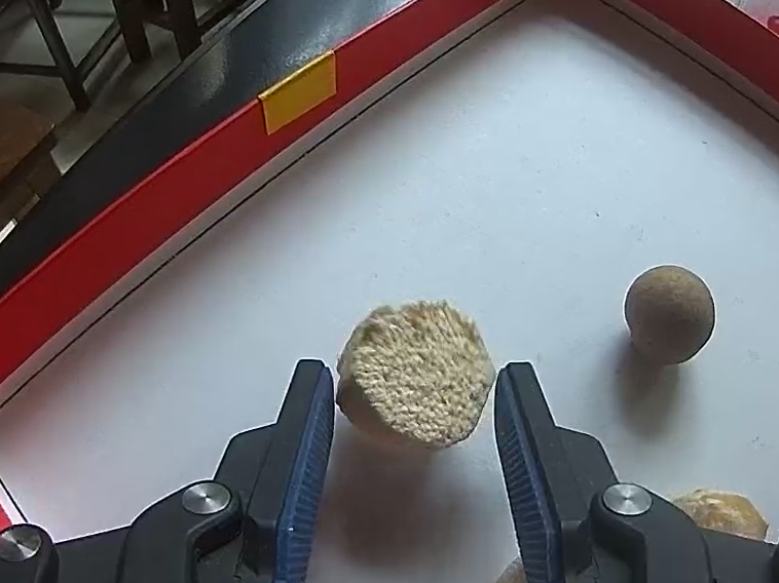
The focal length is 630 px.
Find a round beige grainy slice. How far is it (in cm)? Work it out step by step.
Position in the image: (415, 370)
Endpoints: (338, 376), (493, 376)
Size in the image = 493 - 338 = 155 px
Physical size ≈ 2.9 cm
Depth = focal length × physical size / size in the image = 630 × 2.9 / 155 = 11.8 cm
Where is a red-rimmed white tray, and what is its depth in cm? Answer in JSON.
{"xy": [569, 119], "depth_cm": 18.9}
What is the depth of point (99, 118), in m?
1.20
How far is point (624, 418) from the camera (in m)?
0.14
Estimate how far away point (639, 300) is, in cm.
13.6
